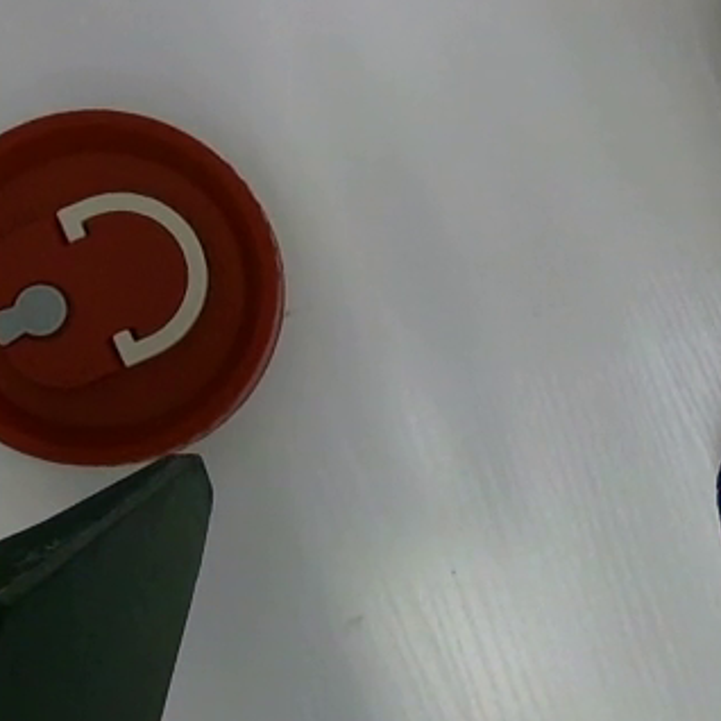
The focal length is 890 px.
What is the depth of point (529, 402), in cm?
31.0
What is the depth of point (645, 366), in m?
0.315
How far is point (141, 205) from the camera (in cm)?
28.4
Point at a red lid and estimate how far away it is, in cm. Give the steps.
Position in the image: (98, 268)
Edges: (96, 112), (96, 463)
Apparent span = 463 − 112 = 351 px
True span ≈ 11.2 cm
Depth = focal length × true span ÷ apparent span = 890 × 11.2 ÷ 351 = 28.4 cm
